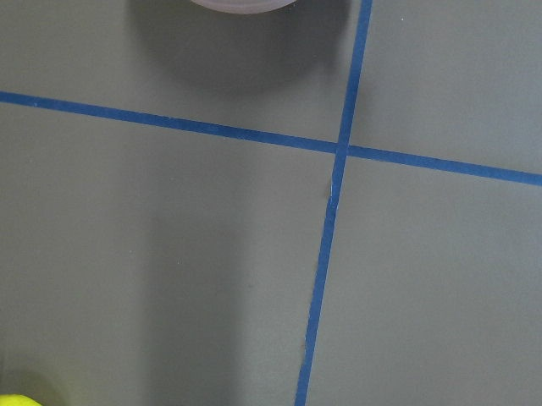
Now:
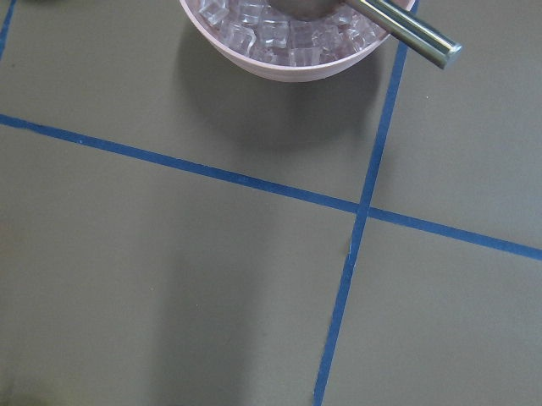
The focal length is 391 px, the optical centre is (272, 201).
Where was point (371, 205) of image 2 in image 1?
[350, 143]
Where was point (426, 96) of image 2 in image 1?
[401, 19]
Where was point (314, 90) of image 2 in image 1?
[280, 23]
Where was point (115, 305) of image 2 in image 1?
[95, 271]
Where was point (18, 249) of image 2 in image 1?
out of view
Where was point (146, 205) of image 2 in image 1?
[114, 166]
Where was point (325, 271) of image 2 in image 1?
[307, 217]
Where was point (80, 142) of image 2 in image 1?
[35, 105]
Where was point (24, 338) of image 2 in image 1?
[7, 313]
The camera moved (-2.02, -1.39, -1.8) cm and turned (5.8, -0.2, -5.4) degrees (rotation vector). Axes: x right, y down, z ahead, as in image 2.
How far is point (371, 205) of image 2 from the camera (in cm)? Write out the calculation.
Match in image 1: (350, 143)
Lens distortion: small
With the camera's turn undone = (350, 143) rotated by (-5.8, 0.2, 5.4) degrees = (354, 190)
Parallax in x = 354 - 371 = -17 px
Pixels from centre = 354 - 272 = 82 px
Depth = (focal length × move right - pixels from centre × move ahead) / parallax = (391 × (-2.02) - 82 × (-1.8)) / (-17) = (-789.82 - (-147.6)) / (-17) = -642.22 / (-17) = 37.8 cm
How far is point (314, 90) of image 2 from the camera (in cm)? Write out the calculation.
Match in image 1: (280, 23)
Lens distortion: small
With the camera's turn undone = (280, 23) rotated by (-5.8, 0.2, 5.4) degrees = (295, 70)
Parallax in y = 70 - 90 = -20 px
Pixels from centre = 70 - 201 = -131 px
Depth = (focal length × move down - pixels from centre × move ahead) / parallax = (391 × (-1.39) - (-131) × (-1.8)) / (-20) = (-543.49 - 235.8) / (-20) = -779.29 / (-20) = 39.0 cm
